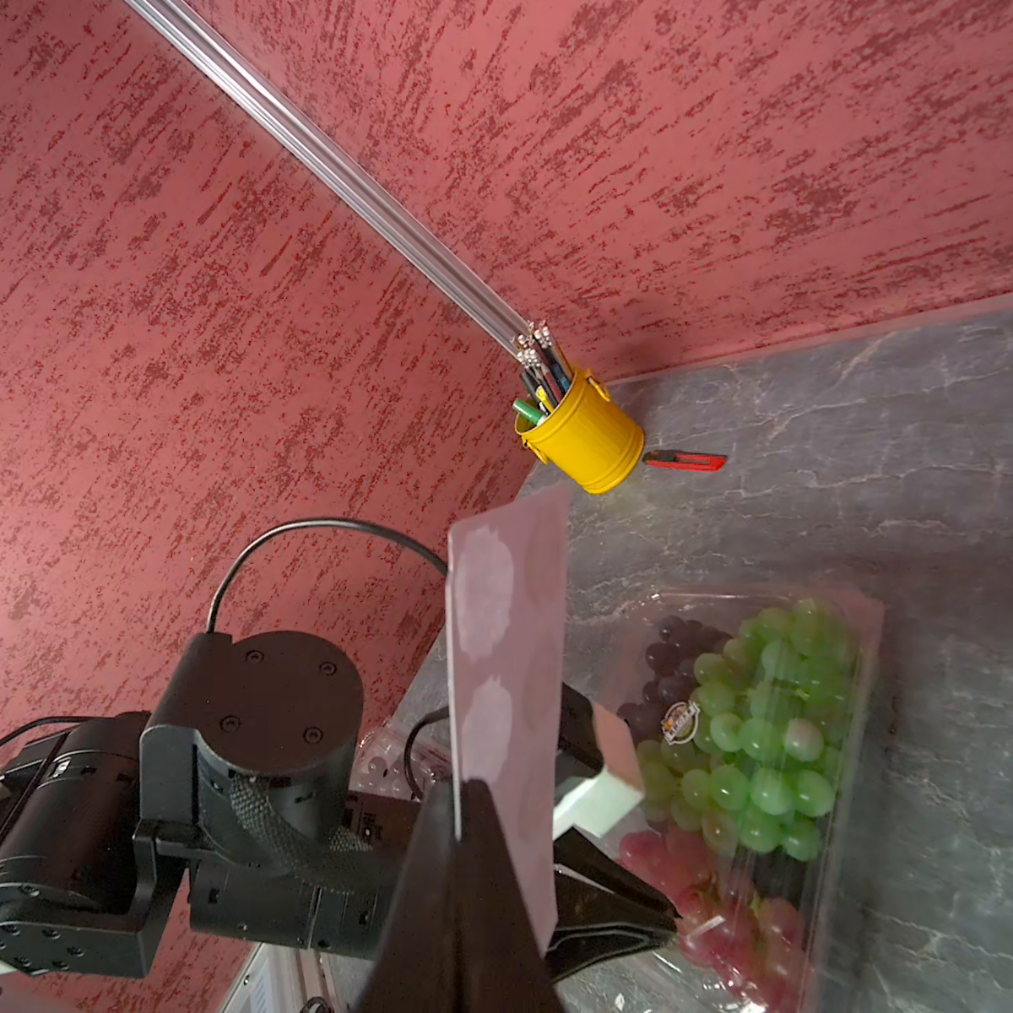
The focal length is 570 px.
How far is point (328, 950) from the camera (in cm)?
22.3
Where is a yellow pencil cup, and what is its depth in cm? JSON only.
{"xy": [589, 437], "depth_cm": 61.4}
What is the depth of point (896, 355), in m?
0.437
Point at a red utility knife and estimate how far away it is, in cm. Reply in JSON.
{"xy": [663, 458], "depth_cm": 59.0}
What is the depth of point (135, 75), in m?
0.662
